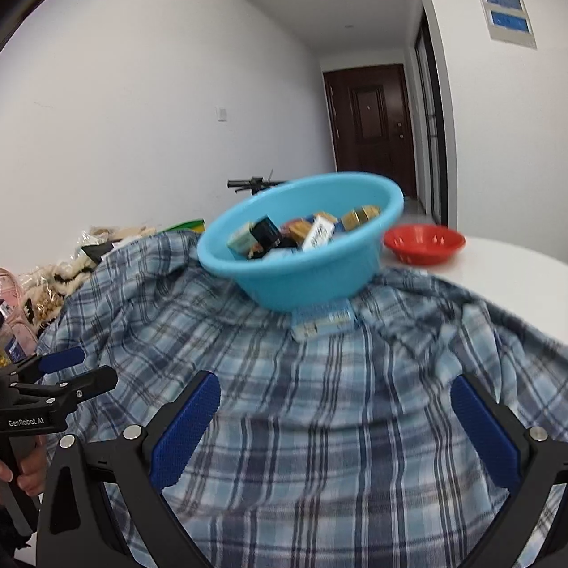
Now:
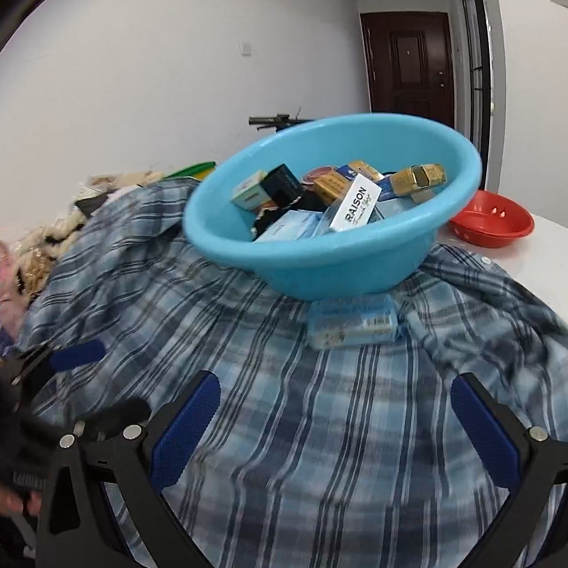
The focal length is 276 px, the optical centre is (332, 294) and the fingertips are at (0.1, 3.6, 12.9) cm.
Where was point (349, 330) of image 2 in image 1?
[320, 323]
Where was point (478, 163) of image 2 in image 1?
[401, 200]
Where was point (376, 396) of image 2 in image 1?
[343, 363]
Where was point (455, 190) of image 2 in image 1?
[384, 216]
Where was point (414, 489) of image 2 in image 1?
[377, 412]
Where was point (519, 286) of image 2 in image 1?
[444, 281]
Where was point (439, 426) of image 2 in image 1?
[389, 372]
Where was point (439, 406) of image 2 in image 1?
[388, 361]
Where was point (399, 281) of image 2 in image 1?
[355, 292]
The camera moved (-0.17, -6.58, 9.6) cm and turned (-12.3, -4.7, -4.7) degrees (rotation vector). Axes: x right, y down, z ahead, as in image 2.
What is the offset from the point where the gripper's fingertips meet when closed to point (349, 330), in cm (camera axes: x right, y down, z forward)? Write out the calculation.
In image 1: (320, 323)
Lens distortion: small
Corrected for the turn = (320, 323) rotated by (12.3, 4.7, 4.7) degrees = (343, 263)
Disparity in y = 263 - 330 = -67 px
Pixels from centre = 263 - 294 = -31 px
Depth = (focal length · move down - pixels from centre · move ahead) / disparity = (276 · (-6.58) - (-31) · 9.6) / (-67) = (-1816.08 - (-297.6)) / (-67) = -1518.48 / (-67) = 22.7 cm
Right of the camera = (x - centre x) · depth / focal length = (349 - 332) · 22.7 / 276 = 1.4 cm
Down from the camera = (y - centre y) · depth / focal length = (330 - 294) · 22.7 / 276 = 3.0 cm
From the fingertips = (right, down, depth) - fingertips = (1.4, 3.0, 22.7) - (0.1, 3.6, 12.9) = (1.3, -0.6, 9.8) cm
Between the fingers? no
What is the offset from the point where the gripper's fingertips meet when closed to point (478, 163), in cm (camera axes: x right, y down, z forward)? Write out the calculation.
In image 1: (401, 200)
Lens distortion: too large to triangulate
Estimated depth ≈ 19.5 cm
Right of the camera ≈ 12.6 cm
Down from the camera ≈ -11.3 cm
From the fingertips = (right, down, depth) - fingertips = (12.6, -11.3, 19.5) - (0.1, 3.6, 12.9) = (12.5, -14.9, 6.6) cm
Between the fingers? no
